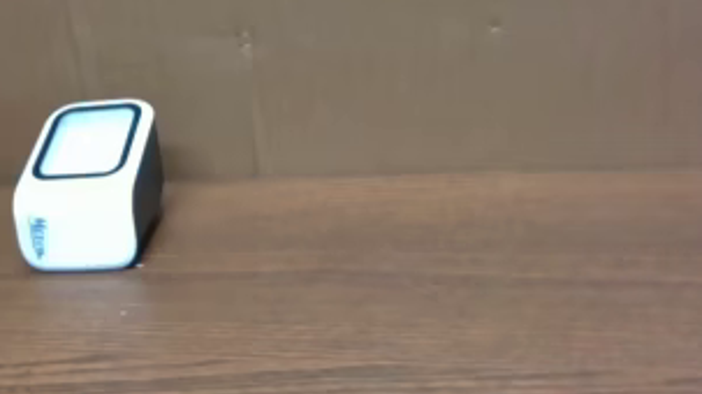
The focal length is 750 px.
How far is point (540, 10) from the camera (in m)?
0.546
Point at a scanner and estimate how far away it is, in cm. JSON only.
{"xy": [86, 186], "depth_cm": 52.2}
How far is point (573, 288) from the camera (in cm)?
44.5
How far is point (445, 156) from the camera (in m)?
0.612
